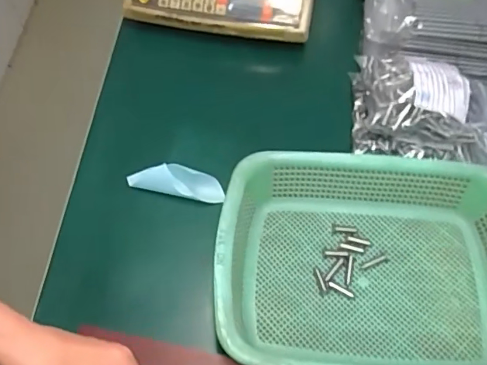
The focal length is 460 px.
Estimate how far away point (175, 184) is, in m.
0.531
